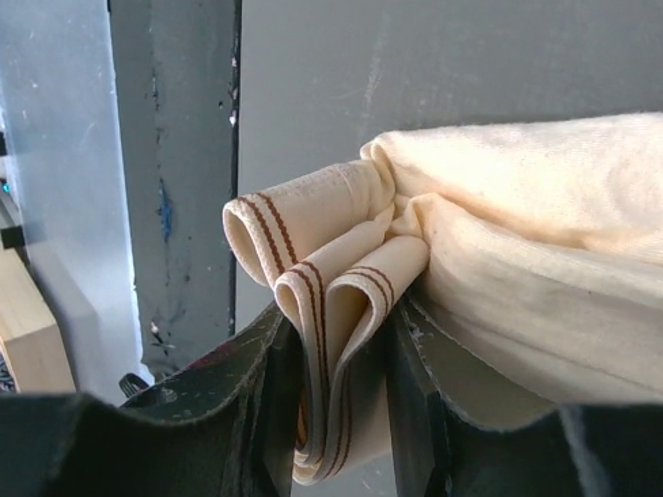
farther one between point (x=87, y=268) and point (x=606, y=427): Point (x=87, y=268).
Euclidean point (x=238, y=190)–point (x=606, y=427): 20.0 cm.
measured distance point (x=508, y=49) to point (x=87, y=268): 41.8 cm.
